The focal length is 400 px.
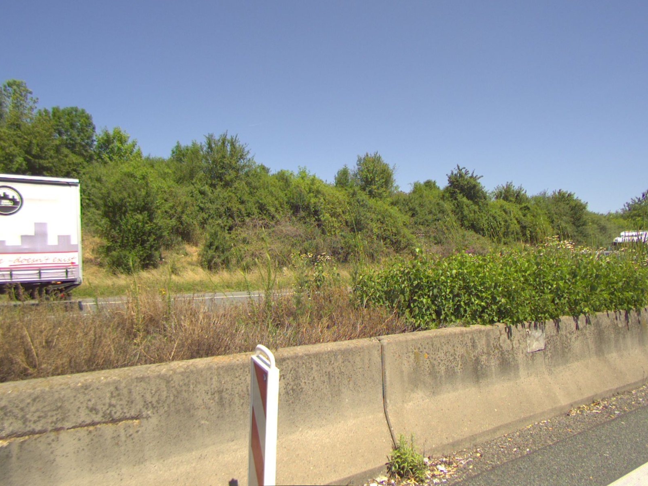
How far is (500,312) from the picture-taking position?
12.5ft

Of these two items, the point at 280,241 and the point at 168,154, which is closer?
the point at 280,241

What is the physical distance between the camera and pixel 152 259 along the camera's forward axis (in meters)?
22.5

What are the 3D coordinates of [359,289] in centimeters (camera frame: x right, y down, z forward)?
(35, 45, 408)

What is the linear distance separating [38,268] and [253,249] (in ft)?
50.6

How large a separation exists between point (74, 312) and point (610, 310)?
39.6 ft

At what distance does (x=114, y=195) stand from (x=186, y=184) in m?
15.8

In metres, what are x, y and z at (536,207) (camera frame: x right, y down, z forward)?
(25.64, -4.14, 49.27)

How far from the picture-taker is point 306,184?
106 ft

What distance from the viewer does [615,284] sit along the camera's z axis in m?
4.87

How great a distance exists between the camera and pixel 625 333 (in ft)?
16.0

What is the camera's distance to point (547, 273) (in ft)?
14.5

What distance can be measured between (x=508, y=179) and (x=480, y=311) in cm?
5134

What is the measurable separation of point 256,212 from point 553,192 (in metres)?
44.0

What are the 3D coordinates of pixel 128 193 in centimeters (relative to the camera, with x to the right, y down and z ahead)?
(-616, -149, 1239)

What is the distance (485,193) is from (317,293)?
144 ft

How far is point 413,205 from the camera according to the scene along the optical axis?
3735 cm

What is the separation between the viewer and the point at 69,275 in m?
11.4

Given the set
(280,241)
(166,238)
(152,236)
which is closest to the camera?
(152,236)

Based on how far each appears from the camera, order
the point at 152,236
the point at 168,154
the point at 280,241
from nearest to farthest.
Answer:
the point at 152,236 → the point at 280,241 → the point at 168,154

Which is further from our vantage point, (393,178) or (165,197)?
(393,178)

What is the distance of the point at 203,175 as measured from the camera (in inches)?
1143

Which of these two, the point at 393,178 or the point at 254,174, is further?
the point at 393,178
